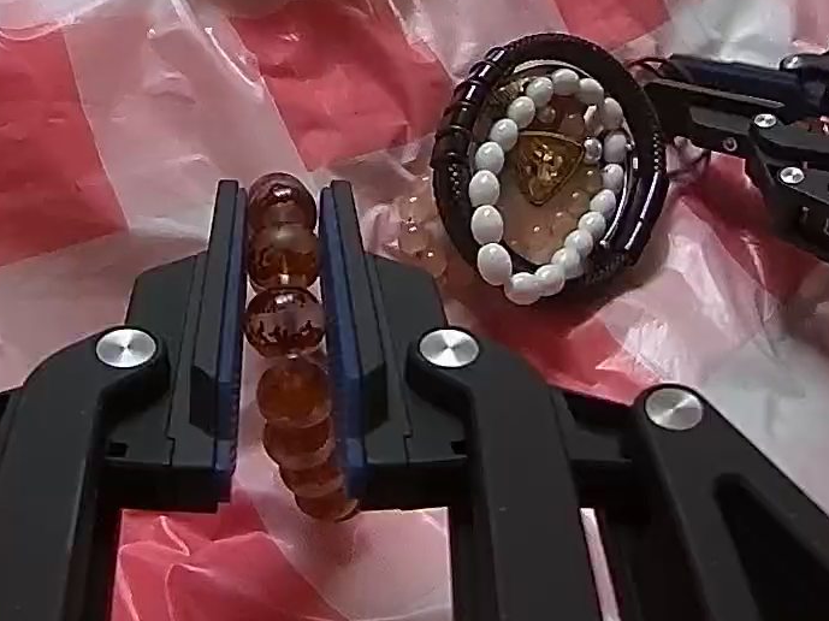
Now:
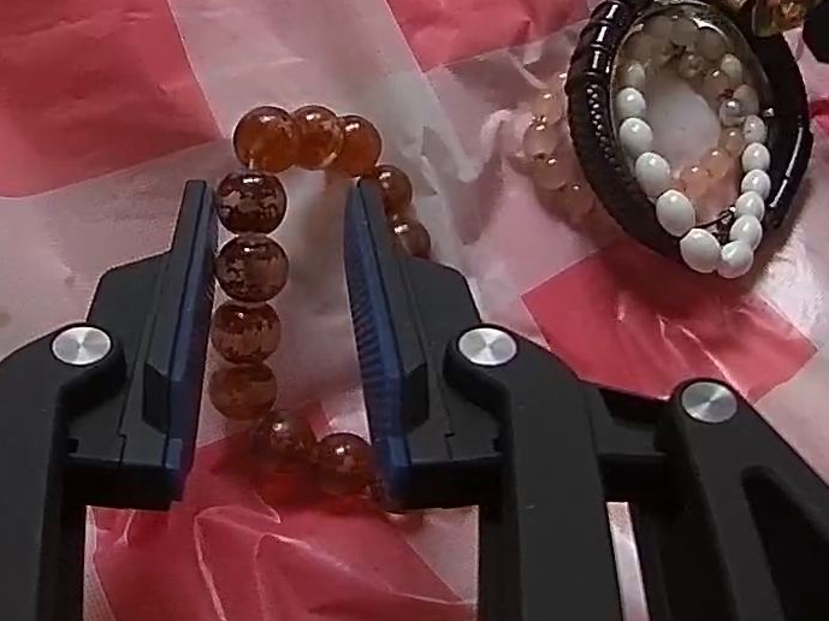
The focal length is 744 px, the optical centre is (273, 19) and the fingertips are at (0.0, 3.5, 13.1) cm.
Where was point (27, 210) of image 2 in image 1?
out of view
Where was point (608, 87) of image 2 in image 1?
[467, 166]
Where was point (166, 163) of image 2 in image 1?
[83, 248]
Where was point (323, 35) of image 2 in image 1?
[218, 139]
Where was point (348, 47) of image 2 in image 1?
[241, 150]
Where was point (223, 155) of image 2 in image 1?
[132, 242]
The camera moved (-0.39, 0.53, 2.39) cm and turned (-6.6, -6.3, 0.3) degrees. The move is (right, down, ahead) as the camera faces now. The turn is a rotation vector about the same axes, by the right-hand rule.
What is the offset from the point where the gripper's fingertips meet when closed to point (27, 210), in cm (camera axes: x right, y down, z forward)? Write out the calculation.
Same point in image 1: out of view, so can't triangulate
Depth ~ 12.9 cm
Right of the camera ~ -4.5 cm
Down from the camera ~ 3.5 cm
From the fingertips = (right, down, depth) - fingertips = (-4.5, 3.5, 12.9) - (0.0, 3.5, 13.1) = (-4.5, 0.0, -0.2) cm
Is that point where the fingertips would close? maybe
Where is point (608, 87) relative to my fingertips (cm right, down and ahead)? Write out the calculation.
Same point in image 1: (467, 166)
Lens distortion: too large to triangulate
Depth ~ 15.3 cm
Right of the camera ~ 7.5 cm
Down from the camera ~ 1.5 cm
From the fingertips = (right, down, depth) - fingertips = (7.5, 1.5, 15.3) - (0.0, 3.5, 13.1) = (7.5, -2.0, 2.2) cm
Is that point where the fingertips would close? no
